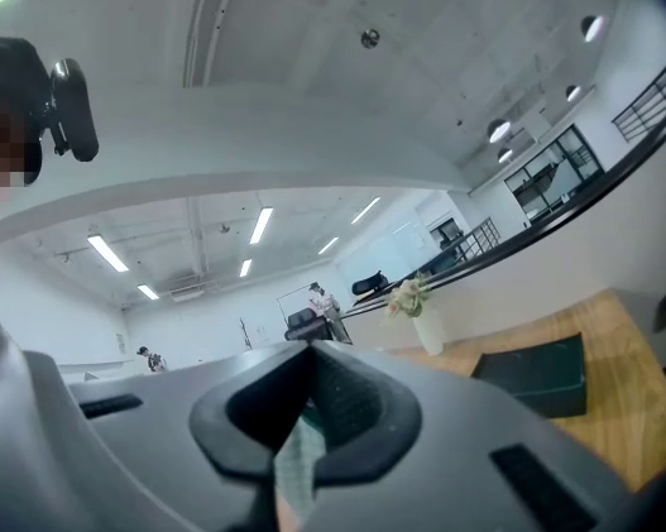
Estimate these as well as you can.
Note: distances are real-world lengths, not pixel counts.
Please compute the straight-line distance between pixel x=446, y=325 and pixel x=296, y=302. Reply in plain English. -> roughly 4.46 meters
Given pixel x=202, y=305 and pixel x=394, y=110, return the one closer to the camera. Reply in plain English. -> That would be pixel x=394, y=110.
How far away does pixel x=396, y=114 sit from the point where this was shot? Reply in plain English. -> Maybe 2.89 meters.
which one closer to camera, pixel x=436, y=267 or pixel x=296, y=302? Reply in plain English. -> Should be pixel x=436, y=267.
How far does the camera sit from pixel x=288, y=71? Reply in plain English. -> Roughly 1.57 meters from the viewpoint.
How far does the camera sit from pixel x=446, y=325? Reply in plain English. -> Maybe 0.72 meters.
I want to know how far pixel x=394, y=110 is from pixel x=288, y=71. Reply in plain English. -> roughly 2.14 meters
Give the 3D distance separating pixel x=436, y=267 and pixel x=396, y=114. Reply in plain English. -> Roughly 2.93 meters in a straight line.
